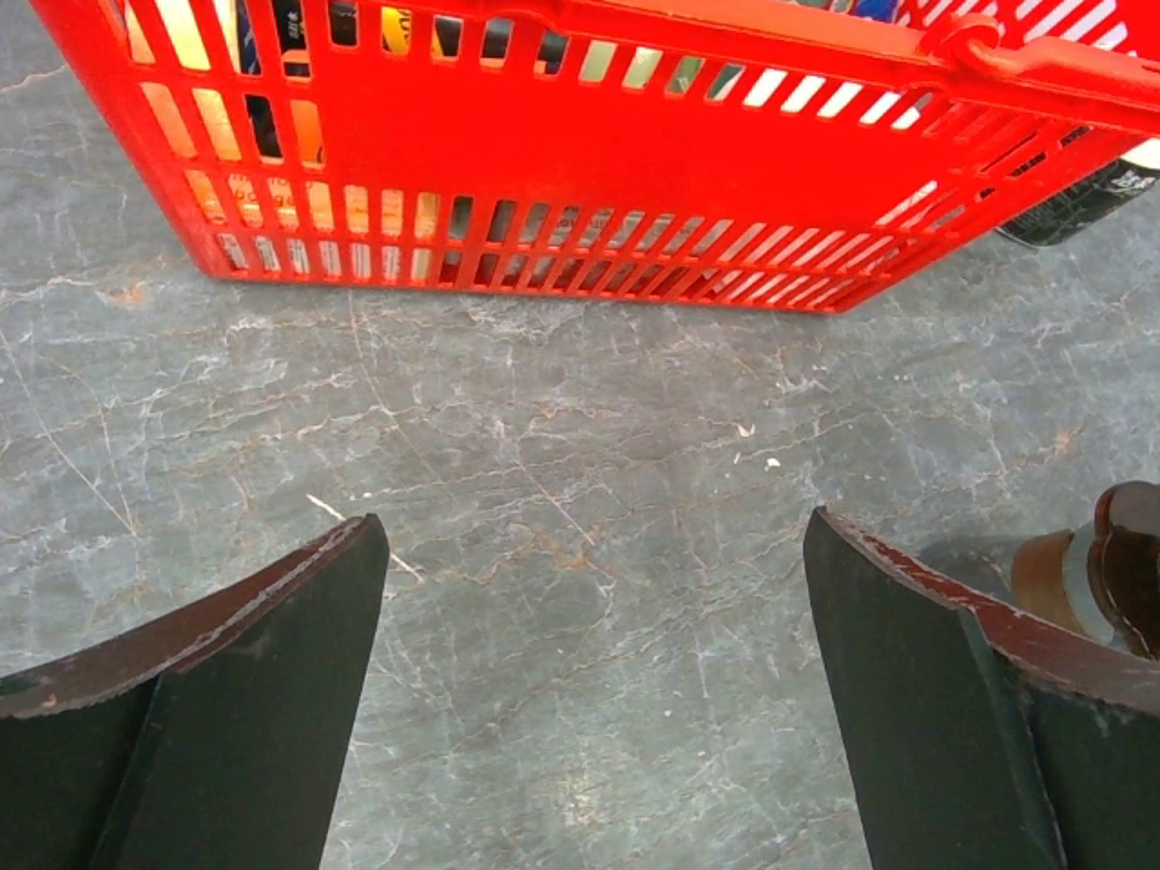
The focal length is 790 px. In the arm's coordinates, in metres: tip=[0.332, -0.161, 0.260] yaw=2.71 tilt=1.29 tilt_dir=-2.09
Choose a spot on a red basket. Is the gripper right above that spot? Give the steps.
Red basket: pixel (713, 153)
Where the gripper would land: (446, 673)
Offset right in the image ~ 0.073 m
Offset up in the image ~ 0.184 m
Image right, in the arm's axes = (cos(yaw), sin(yaw)) = (cos(2.71), sin(2.71)) = (-0.908, 0.418)
Image up, in the arm's axes = (-sin(yaw), cos(yaw)) = (-0.418, -0.908)
Move = offset right * image right + offset up * image up = 0.073 * (-0.908, 0.418) + 0.184 * (-0.418, -0.908) = (-0.143, -0.137) m
New position = tip + move = (0.332, -0.161) + (-0.143, -0.137) = (0.189, -0.298) m
Distance to move = sqrt((-0.143)**2 + (-0.137)**2) = 0.198 m
Lined up (within 0.02 m)? 0.198 >= 0.02, so no
